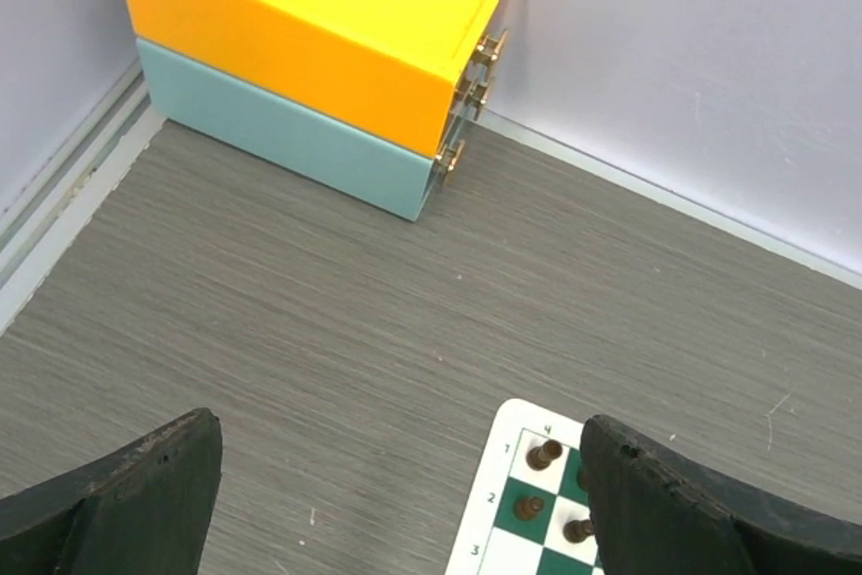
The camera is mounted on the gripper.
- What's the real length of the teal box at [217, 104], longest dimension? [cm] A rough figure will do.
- 23 centimetres
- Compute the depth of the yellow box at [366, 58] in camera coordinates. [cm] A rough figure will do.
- 38 centimetres
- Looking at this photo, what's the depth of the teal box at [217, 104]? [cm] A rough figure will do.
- 46 centimetres
